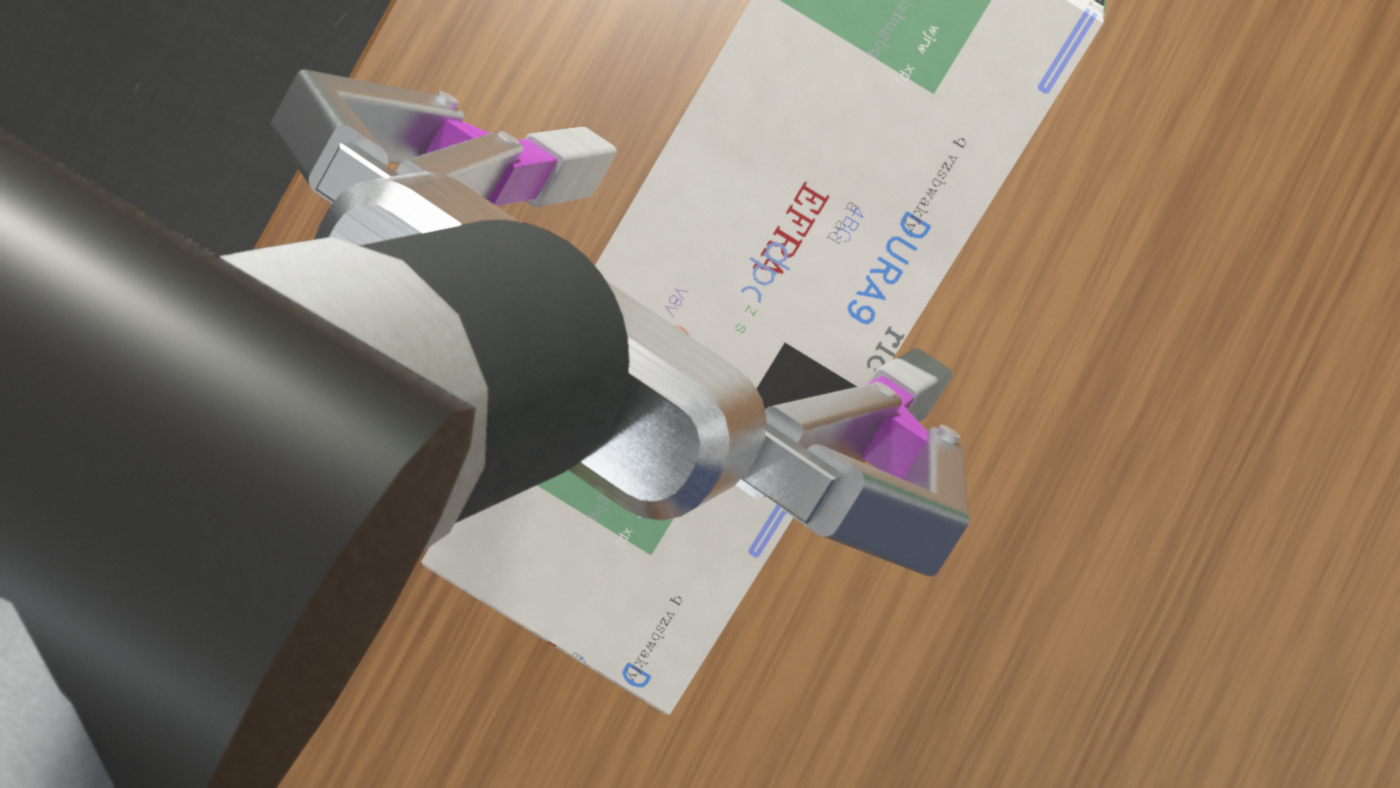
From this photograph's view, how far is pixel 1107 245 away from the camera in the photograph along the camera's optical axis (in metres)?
0.929

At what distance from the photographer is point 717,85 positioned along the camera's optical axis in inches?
23.24

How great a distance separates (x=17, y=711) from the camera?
0.317 m

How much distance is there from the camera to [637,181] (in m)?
0.931

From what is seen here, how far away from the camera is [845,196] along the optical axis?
59.2 centimetres

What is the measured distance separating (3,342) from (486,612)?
1.941 ft

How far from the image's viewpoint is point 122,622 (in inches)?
12.45

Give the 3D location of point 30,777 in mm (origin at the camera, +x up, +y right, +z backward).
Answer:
(-42, -73, -317)

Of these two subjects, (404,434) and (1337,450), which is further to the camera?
(1337,450)

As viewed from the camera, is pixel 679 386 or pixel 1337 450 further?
pixel 1337 450

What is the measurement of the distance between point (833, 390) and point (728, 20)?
14.18 inches

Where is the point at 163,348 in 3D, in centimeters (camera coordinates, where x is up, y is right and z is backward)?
(0.5, -6.0, -32.5)

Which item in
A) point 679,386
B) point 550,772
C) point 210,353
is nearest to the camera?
point 210,353

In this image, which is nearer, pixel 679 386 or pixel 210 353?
pixel 210 353

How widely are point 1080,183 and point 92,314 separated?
63.9 cm

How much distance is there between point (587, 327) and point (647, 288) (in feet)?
0.474

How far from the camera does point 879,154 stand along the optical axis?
589 millimetres

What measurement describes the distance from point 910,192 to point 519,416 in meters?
0.181

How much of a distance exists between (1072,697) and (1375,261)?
0.171 m

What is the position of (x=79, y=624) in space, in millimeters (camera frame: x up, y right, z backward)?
(-25, -68, -317)

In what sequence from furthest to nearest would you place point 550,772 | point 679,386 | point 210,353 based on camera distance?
point 550,772 → point 679,386 → point 210,353

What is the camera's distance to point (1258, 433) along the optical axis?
0.919 metres

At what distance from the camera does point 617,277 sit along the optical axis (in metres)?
0.602
